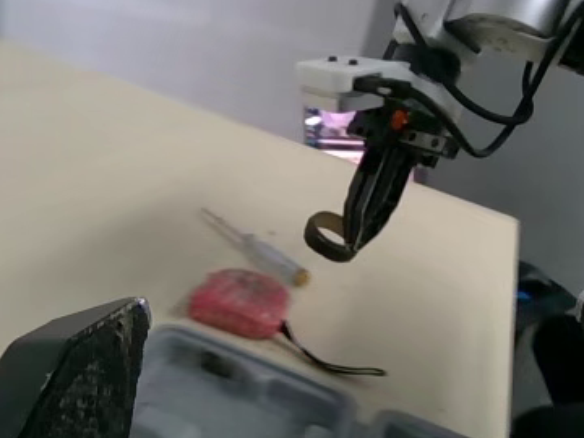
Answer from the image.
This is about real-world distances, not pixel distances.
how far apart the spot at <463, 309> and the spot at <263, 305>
about 168 mm
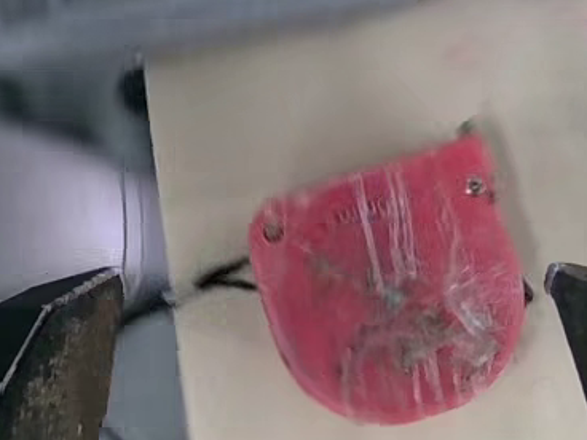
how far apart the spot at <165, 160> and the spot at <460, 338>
about 81 mm
